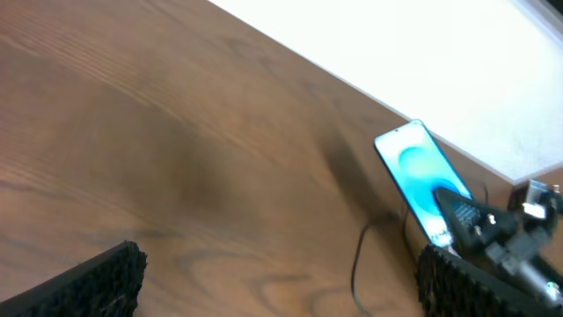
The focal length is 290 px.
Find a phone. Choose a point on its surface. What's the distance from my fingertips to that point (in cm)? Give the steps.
Where the fingertips would meet: pixel (280, 259), depth ≈ 9.5 cm
Phone: pixel (420, 170), depth ≈ 36.7 cm
Ahead = object depth - fingertip depth = 36.7 - 9.5 = 27.2 cm
Right of the fingertips ≈ 17.8 cm
Down from the fingertips ≈ -1.9 cm
Straight-line distance = √(ahead² + right² + down²) = √(27.2² + 17.8² + (-1.9)²) = 32.6 cm
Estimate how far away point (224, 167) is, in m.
0.488
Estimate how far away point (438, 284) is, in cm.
8.6
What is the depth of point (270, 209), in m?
0.494
